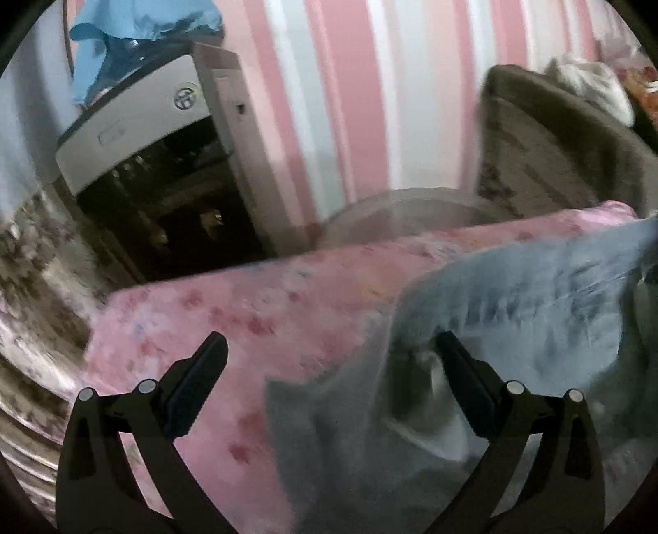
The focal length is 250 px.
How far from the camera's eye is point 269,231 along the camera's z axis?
0.502 meters

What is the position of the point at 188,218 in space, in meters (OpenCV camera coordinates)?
(-0.271, -0.086, 0.434)

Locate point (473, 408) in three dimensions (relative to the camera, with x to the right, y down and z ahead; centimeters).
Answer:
(5.0, 5.0, 6.7)

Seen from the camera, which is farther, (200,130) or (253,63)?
(253,63)

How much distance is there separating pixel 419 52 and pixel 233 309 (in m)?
0.713

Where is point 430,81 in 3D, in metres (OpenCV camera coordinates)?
(0.274, -0.491, 0.516)

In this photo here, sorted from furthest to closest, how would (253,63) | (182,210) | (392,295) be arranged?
(253,63) → (182,210) → (392,295)

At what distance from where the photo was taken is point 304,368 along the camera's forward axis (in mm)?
199

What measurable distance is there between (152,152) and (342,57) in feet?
1.590

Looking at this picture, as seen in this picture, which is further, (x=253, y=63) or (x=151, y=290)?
(x=253, y=63)

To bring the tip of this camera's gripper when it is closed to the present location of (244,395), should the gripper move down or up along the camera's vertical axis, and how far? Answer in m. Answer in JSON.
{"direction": "down", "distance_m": 0.078}

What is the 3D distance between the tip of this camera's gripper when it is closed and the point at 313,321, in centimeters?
10.3

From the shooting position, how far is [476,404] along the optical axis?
2.57 inches

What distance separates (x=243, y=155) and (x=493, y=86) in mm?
681

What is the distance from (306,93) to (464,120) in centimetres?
46.6

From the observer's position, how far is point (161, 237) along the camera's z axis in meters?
0.460

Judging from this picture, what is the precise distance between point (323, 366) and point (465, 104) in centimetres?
77.2

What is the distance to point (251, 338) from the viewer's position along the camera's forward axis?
0.747 feet

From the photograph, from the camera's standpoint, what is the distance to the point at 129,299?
0.980 feet

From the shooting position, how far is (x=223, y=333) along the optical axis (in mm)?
236

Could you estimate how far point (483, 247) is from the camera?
0.253 metres

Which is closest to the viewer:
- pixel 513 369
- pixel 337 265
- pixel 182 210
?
pixel 513 369

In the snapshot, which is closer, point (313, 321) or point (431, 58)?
point (313, 321)

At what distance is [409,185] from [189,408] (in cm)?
80.6

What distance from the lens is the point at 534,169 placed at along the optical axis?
1.507 ft

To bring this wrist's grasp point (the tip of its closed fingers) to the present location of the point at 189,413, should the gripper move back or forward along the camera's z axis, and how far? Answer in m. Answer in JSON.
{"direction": "back", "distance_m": 0.064}

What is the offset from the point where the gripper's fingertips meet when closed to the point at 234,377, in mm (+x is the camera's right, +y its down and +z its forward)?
(-84, 67, 69)
